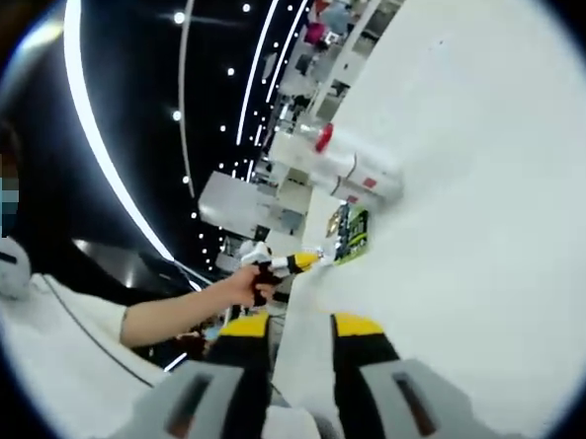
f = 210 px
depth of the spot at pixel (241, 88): 14 ft
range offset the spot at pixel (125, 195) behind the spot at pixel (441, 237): 5 ft
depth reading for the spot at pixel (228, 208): 15 ft
